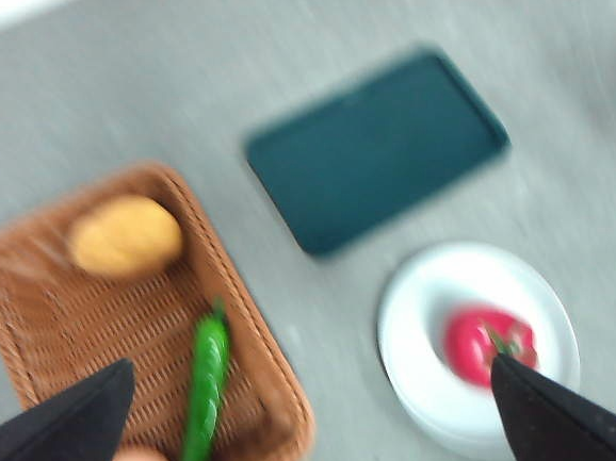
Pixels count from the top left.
If you read the photo like a line of Hebrew text, does the tomato at x=483, y=332 come after or before the middle?
Before
Of the two ends of the x-interval covering the green pepper at x=211, y=360 and the tomato at x=483, y=332, which, left or right, is set by the tomato at x=483, y=332?
Right
To set a cup down as far from the green pepper at x=211, y=360 as possible, which side of the image should it go on, right or left?
Right
If the basket at x=64, y=323 had to be moved to sit on the centre marker, should it go left or right?
Right
